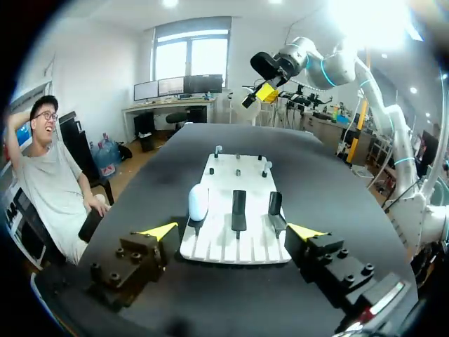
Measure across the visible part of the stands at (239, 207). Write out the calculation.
True size ~ 7.3 cm
Edge pixels: (239, 190), (239, 238)
Size in the image = 238 - 190 = 48 px
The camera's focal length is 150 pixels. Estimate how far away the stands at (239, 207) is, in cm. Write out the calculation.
Depth = focal length * true size / size in the image = 150 * 7.3 / 48 = 22.8 cm
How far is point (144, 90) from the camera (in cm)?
204.5
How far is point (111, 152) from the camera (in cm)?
144.6
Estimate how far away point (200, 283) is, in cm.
14.1
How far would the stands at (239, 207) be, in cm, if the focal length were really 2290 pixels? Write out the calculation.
Depth = focal length * true size / size in the image = 2290 * 7.3 / 48 = 348.3 cm
